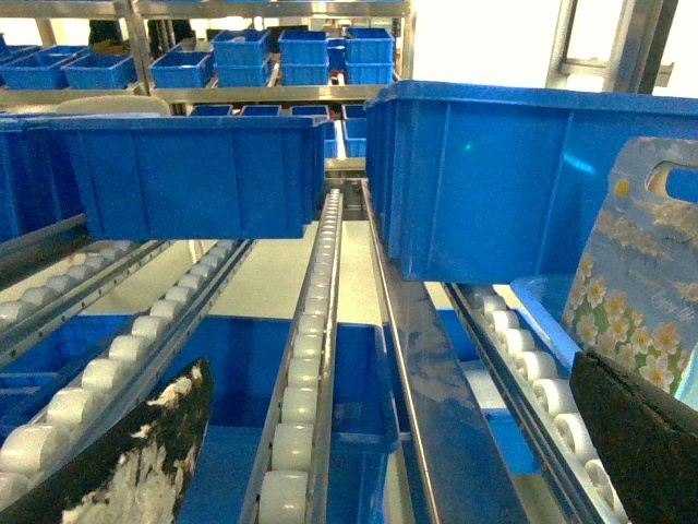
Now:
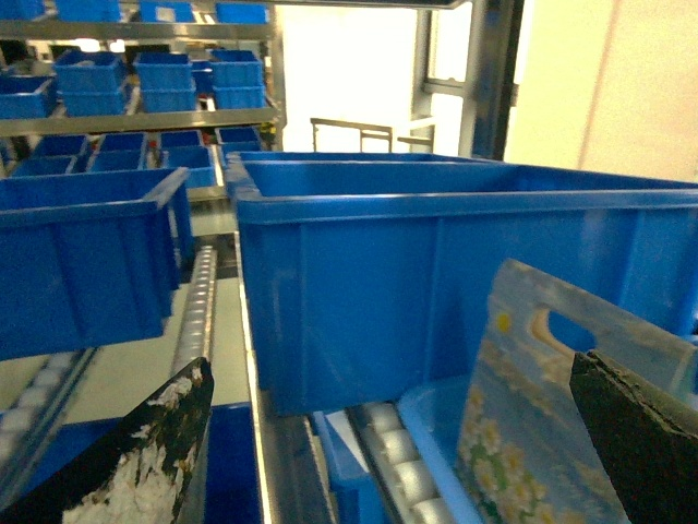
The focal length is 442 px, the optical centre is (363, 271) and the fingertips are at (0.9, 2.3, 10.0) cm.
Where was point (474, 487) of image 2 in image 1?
[575, 341]
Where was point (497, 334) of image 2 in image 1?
[614, 199]
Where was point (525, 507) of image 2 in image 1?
[621, 338]
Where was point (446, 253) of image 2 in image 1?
[572, 149]
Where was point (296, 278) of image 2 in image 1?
[438, 149]
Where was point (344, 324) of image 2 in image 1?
[471, 202]
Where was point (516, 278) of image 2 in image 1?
[639, 149]
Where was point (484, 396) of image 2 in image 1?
[594, 260]
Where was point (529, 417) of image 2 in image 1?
[636, 263]
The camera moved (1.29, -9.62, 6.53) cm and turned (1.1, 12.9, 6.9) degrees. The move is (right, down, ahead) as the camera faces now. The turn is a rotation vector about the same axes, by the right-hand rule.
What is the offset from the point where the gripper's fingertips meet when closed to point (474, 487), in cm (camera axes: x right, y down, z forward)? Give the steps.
In image 1: (575, 341)
Lens distortion: small
Corrected for the turn = (575, 341) rotated by (-1.1, -12.9, -6.9) degrees = (470, 326)
Disparity in y = 326 - 487 = -161 px
Pixels from centre = 326 - 271 = 55 px
Depth = (focal length * move down - pixels from centre * move ahead) / disparity = (442 * (-9.62) - 55 * 6.53) / (-161) = (-4252.04 - 359.15) / (-161) = -4611.19 / (-161) = 28.6 cm
Right of the camera ~ 7.3 cm
Down from the camera ~ 14.1 cm
From the fingertips = (right, down, depth) - fingertips = (7.3, 14.1, 28.6) - (0.9, 2.3, 10.0) = (6.4, 11.8, 18.6) cm
Between the fingers? no
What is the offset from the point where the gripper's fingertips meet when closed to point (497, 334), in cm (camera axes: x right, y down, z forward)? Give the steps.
In image 1: (614, 199)
Lens distortion: small
Corrected for the turn = (614, 199) rotated by (-1.1, -12.9, -6.9) degrees = (487, 193)
Disparity in y = 193 - 334 = -141 px
Pixels from centre = 193 - 271 = -78 px
Depth = (focal length * move down - pixels from centre * move ahead) / disparity = (442 * (-9.62) - (-78) * 6.53) / (-141) = (-4252.04 - (-509.34)) / (-141) = -3742.7 / (-141) = 26.5 cm
Right of the camera = (x - centre x) * depth / focal length = (497 - 363) * 26.5 / 442 = 8.0 cm
Down from the camera = (y - centre y) * depth / focal length = (334 - 271) * 26.5 / 442 = 3.8 cm
From the fingertips = (right, down, depth) - fingertips = (8.0, 3.8, 26.5) - (0.9, 2.3, 10.0) = (7.1, 1.5, 16.5) cm
Between the fingers? no
